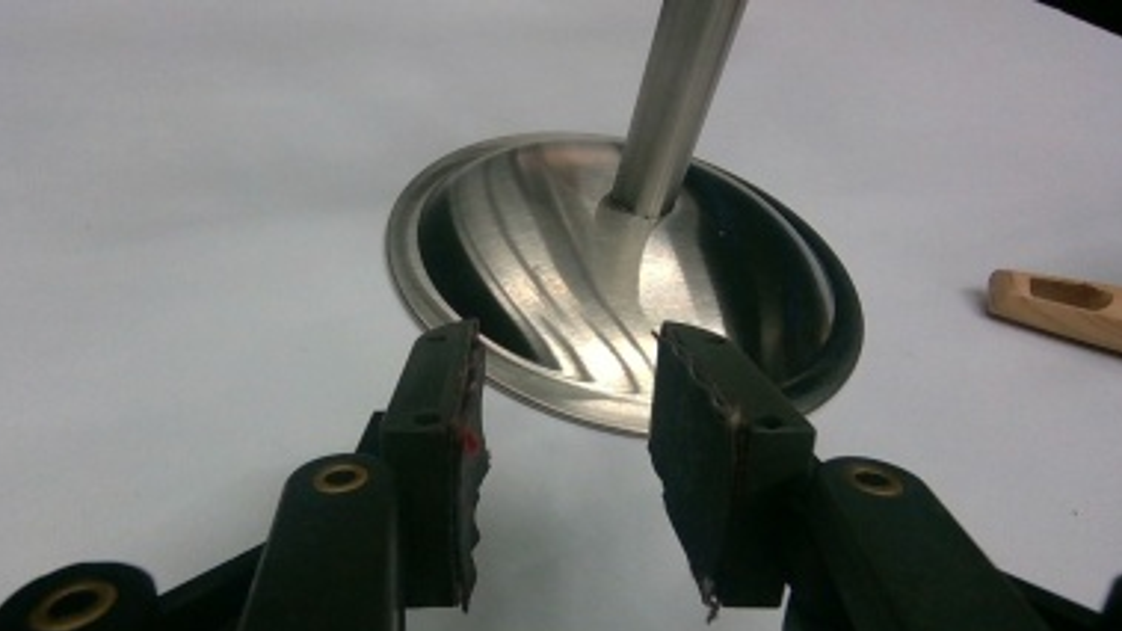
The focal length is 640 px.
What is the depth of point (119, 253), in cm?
17.2
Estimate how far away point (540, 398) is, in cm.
15.1
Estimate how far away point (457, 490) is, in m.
0.075
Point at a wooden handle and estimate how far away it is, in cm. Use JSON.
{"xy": [1079, 309], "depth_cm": 19.4}
